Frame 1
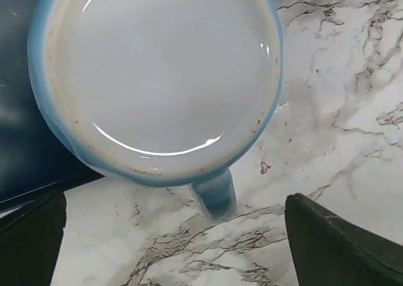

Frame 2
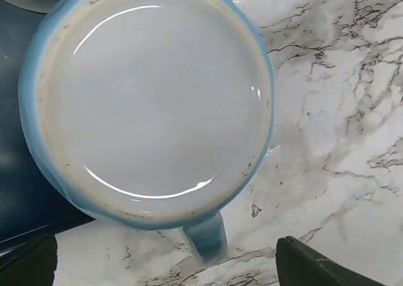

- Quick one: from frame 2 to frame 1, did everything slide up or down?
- Up
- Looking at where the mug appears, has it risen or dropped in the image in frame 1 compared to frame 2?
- Risen
